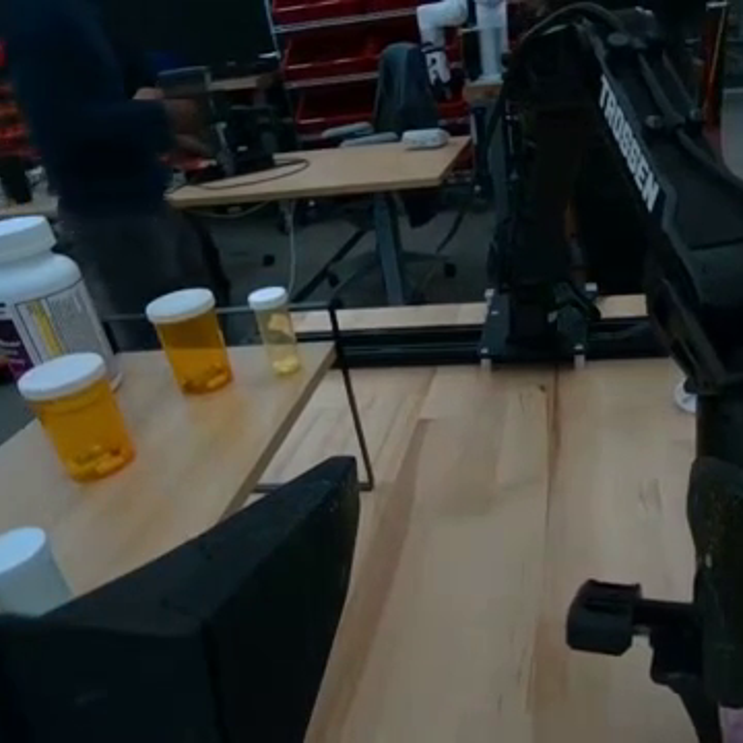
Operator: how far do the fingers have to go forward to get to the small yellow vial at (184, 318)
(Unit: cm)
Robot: About 35 centimeters
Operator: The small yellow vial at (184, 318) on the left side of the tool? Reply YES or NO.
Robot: YES
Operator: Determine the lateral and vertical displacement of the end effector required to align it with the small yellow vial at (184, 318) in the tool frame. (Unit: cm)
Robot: 21 centimeters left and 6 centimeters down
